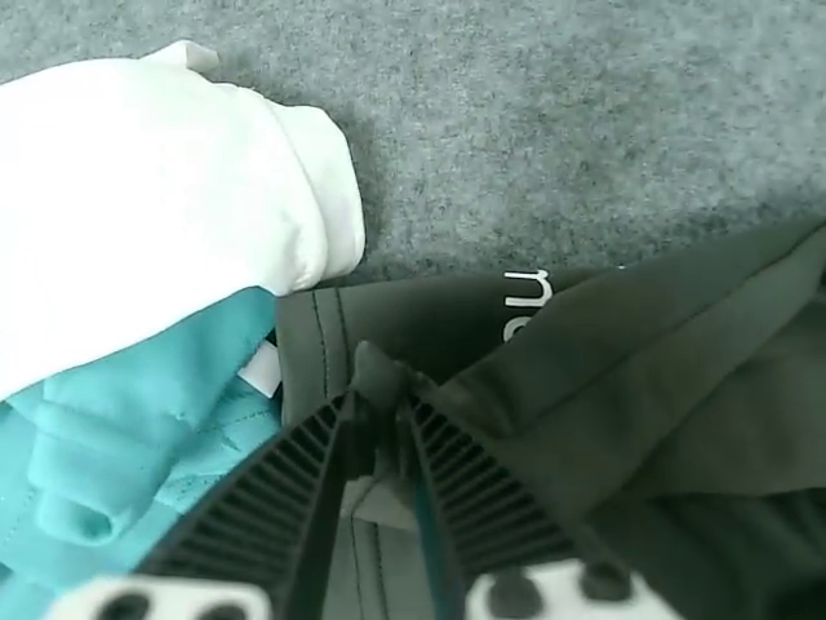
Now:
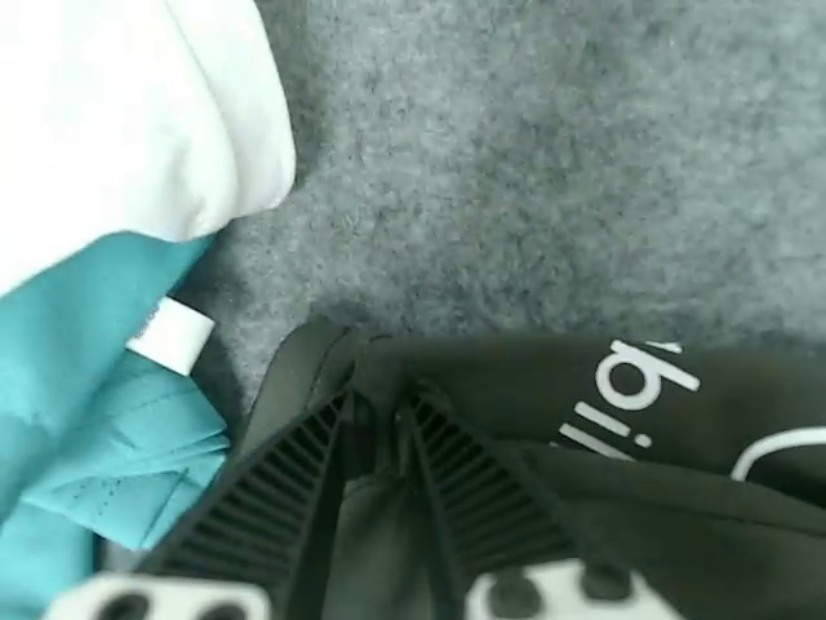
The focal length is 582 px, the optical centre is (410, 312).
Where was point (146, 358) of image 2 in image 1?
[248, 383]
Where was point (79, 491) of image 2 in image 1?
[186, 487]
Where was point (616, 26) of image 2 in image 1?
[605, 149]
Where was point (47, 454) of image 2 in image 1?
[184, 444]
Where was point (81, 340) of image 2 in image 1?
[211, 364]
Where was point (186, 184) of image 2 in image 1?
[294, 256]
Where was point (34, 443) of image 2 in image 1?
[176, 436]
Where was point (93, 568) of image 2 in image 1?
hidden
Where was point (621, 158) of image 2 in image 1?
[609, 245]
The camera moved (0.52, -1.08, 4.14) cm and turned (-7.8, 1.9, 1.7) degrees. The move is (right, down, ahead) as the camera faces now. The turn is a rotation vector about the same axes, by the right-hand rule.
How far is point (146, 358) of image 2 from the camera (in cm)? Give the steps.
In image 1: (248, 383)
Lens distortion: small
Without the rotation = (248, 383) rotated by (7.8, -1.9, -1.7) degrees = (229, 309)
Shift in x = 229 - 146 = 83 px
Pixels from centre = 229 - 410 = -181 px
Depth = (focal length * move right - pixels from centre * move ahead) / shift = (582 * 0.52 - (-181) * 4.14) / 83 = (302.64 - (-749.34)) / 83 = 1051.98 / 83 = 12.7 cm
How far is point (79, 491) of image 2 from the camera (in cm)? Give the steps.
In image 1: (186, 487)
Lens distortion: small
Without the rotation = (186, 487) rotated by (7.8, -1.9, -1.7) degrees = (175, 412)
Shift in x = 175 - 79 = 96 px
Pixels from centre = 175 - 410 = -235 px
Depth = (focal length * move right - pixels from centre * move ahead) / shift = (582 * 0.52 - (-235) * 4.14) / 96 = (302.64 - (-972.9)) / 96 = 1275.54 / 96 = 13.3 cm
